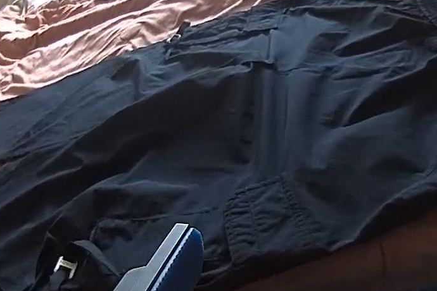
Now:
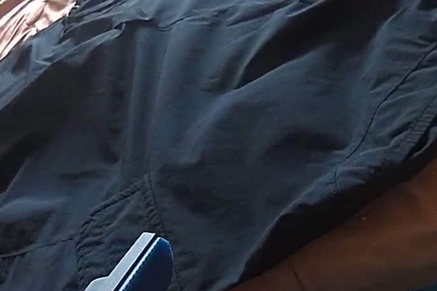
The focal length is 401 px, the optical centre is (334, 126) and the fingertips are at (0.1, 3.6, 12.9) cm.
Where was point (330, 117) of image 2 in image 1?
[413, 152]
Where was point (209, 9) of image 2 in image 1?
[319, 64]
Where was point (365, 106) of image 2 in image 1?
out of view
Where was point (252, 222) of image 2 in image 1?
[360, 210]
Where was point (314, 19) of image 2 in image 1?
[402, 86]
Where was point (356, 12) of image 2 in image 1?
[432, 84]
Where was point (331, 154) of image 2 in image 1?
[414, 175]
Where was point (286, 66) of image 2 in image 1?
[382, 115]
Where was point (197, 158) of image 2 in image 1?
[324, 166]
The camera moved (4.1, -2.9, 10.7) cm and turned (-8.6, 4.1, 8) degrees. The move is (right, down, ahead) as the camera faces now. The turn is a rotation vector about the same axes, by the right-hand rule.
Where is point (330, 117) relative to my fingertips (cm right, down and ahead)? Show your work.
Match in image 1: (413, 152)
Lens distortion: small
Without the rotation = (413, 152) rotated by (8.6, -4.1, -8) degrees = (382, 83)
Disparity in x = 382 − 330 = 52 px
Pixels from centre = 382 − 334 = 48 px
Depth = (focal length × move right − pixels from centre × move ahead) / disparity = (401 × 4.1 − 48 × 10.7) / 52 = (1644.1 − 513.6) / 52 = 1130.5 / 52 = 21.7 cm
Right of the camera = (x − centre x) × depth / focal length = (330 − 334) × 21.7 / 401 = -0.2 cm
Down from the camera = (y − centre y) × depth / focal length = (117 − 126) × 21.7 / 401 = -0.5 cm
From the fingertips = (right, down, depth) − fingertips = (-0.2, -0.5, 21.7) − (0.1, 3.6, 12.9) = (-0.3, -4.1, 8.8) cm
If I closed now, would that point be between the fingertips? no
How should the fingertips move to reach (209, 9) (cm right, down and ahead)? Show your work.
Match in image 1: (319, 64)
Lens distortion: too large to triangulate
Depth by eye ≈ 31.0 cm
Right of the camera ≈ -10.3 cm
Down from the camera ≈ -9.7 cm
From the fingertips = (right, down, depth) − fingertips = (-10.3, -9.7, 31.0) − (0.1, 3.6, 12.9) = (-10.4, -13.3, 18.1) cm
If I closed now, would that point be between the fingertips? no
